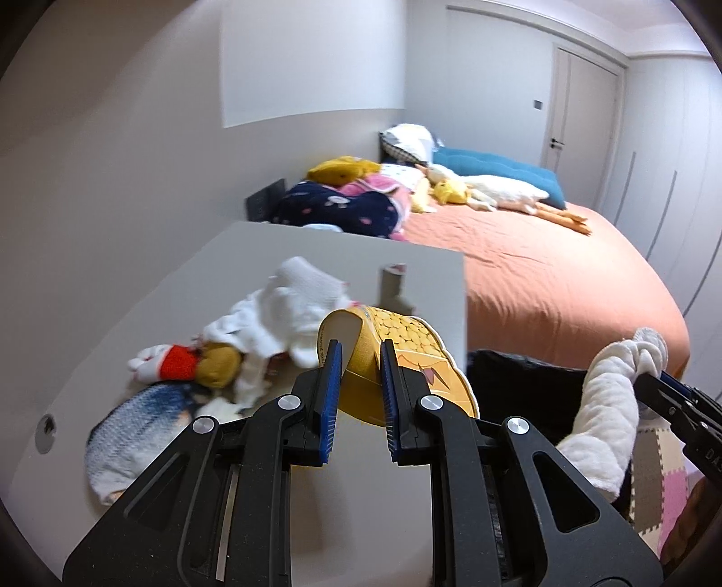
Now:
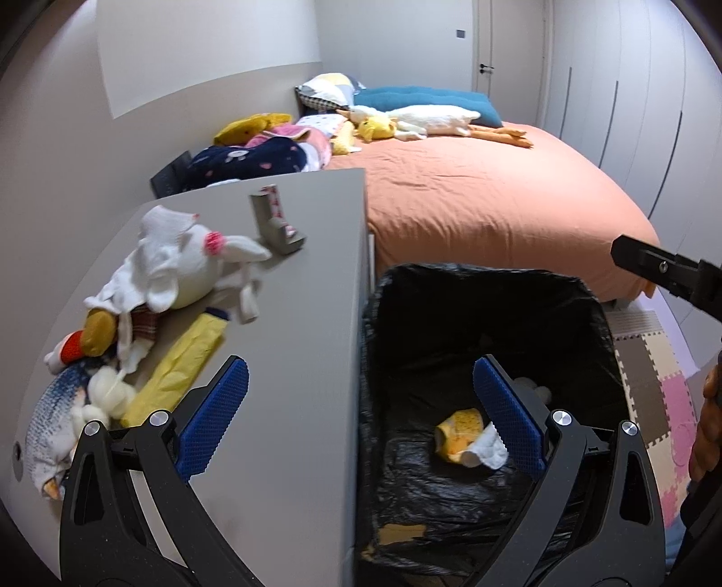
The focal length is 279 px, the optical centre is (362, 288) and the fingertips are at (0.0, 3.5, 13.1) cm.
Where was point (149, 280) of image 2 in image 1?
[295, 334]
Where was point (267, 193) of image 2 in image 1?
[400, 273]
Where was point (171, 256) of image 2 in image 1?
[321, 318]
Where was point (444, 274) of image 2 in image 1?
[514, 364]
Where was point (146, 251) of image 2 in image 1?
[291, 303]
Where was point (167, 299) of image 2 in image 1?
[313, 357]
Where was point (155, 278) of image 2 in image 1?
[303, 335]
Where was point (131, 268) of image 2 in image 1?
[257, 308]
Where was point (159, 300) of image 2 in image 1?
[304, 356]
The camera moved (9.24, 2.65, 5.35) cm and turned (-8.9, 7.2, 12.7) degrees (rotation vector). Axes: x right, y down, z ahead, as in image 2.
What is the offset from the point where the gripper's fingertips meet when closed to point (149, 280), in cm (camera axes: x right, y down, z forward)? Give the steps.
In image 1: (295, 334)
Lens distortion: too large to triangulate
Depth by eye ≈ 18.3 cm
Right of the camera ≈ -17.8 cm
Down from the camera ≈ -0.7 cm
Offset = (right, down, depth) − fingertips = (-17.8, -0.7, 18.3) − (0.0, 3.5, 13.1) = (-17.8, -4.2, 5.2) cm
Between the fingers? no
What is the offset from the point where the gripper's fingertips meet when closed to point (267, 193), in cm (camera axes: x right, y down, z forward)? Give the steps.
In image 1: (400, 273)
Lens distortion: too large to triangulate
Depth by eye ≈ 26.9 cm
Right of the camera ≈ -9.9 cm
Down from the camera ≈ -10.0 cm
Offset = (right, down, depth) − fingertips = (-9.9, -10.0, 26.9) − (0.0, 3.5, 13.1) = (-9.9, -13.5, 13.8) cm
Between the fingers? no
